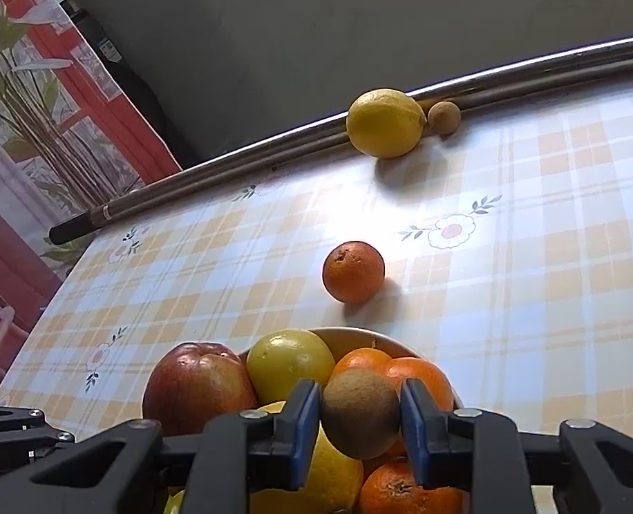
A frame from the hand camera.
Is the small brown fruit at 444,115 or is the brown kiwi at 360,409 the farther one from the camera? small brown fruit
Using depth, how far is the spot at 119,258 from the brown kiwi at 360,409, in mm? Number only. 505
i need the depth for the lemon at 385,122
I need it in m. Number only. 0.385
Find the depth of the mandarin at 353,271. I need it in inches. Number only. 11.7
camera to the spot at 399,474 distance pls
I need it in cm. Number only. 17.9
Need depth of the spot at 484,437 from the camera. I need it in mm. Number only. 86
